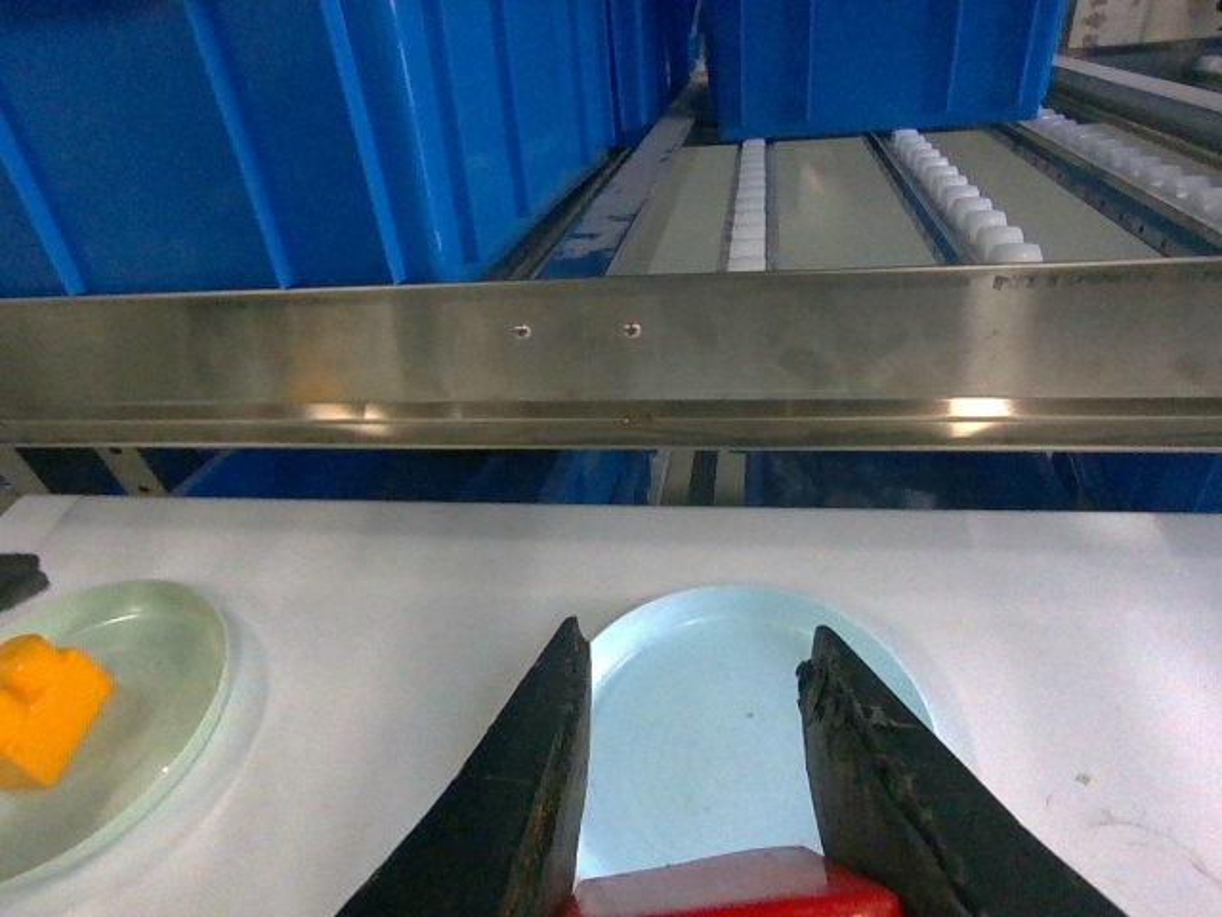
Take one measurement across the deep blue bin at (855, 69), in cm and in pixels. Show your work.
Real size ≈ 32.9 cm
Opposite edges: (711, 69), (1049, 69)
Size in the image = 1049 - 711 = 338 px
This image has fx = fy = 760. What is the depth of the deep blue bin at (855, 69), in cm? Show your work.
Depth = focal length × real size / size in the image = 760 × 32.9 / 338 = 74.0 cm
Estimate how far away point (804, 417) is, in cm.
39.4
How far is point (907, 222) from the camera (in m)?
0.588
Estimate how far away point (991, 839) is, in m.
0.064
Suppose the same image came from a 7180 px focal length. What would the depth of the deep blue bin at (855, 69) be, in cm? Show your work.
Depth = focal length × real size / size in the image = 7180 × 32.9 / 338 = 698.9 cm
